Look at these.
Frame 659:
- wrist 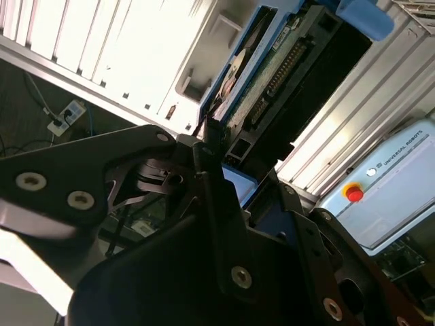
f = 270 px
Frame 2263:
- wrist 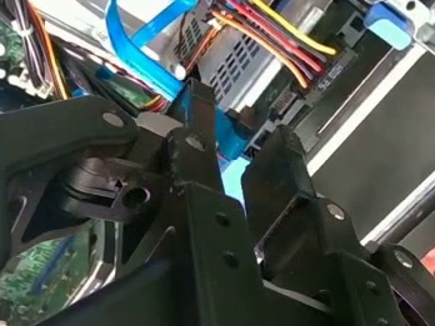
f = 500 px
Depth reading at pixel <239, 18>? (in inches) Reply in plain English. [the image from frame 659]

Depth: 15.3 inches.

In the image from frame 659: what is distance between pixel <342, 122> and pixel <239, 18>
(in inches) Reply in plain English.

The distance is about 10.2 inches.

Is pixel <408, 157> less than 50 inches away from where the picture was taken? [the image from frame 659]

yes

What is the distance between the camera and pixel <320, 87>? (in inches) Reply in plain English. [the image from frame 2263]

About 7.0 inches from the camera.

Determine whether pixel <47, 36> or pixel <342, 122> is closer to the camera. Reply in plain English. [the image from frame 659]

Looks like pixel <47, 36>.

